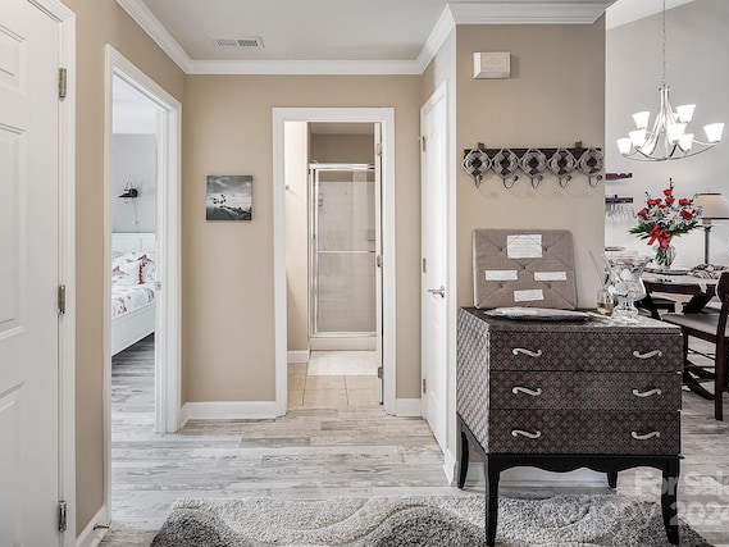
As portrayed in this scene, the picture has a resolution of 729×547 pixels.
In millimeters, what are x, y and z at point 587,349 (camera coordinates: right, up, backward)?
(914, -310, -2085)

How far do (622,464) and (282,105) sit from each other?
288 cm

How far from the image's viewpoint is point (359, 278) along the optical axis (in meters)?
5.55

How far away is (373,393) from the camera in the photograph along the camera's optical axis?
412 centimetres

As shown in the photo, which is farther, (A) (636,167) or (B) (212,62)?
(A) (636,167)

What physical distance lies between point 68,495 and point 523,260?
2.24m

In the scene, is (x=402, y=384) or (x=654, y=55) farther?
(x=654, y=55)

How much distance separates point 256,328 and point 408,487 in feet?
5.03

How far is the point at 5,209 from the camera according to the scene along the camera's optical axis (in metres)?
1.52

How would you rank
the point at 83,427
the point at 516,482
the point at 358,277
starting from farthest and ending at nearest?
the point at 358,277 → the point at 516,482 → the point at 83,427

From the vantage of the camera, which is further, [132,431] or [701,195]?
[701,195]

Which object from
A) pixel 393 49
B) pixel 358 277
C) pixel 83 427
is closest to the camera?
pixel 83 427

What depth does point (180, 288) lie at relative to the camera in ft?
10.8

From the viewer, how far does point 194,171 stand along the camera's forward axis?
135 inches

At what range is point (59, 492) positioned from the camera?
1839 millimetres

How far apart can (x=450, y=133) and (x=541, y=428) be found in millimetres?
1541

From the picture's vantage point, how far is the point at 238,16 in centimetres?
272

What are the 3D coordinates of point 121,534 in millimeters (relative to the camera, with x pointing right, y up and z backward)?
(-1043, -1120, -2150)

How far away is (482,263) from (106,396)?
1.88 metres

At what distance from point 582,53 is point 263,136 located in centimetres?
202

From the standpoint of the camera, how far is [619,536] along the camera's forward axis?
2140 millimetres

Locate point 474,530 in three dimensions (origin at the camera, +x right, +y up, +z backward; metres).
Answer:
(0.47, -1.09, -2.15)

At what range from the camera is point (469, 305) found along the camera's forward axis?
8.75ft
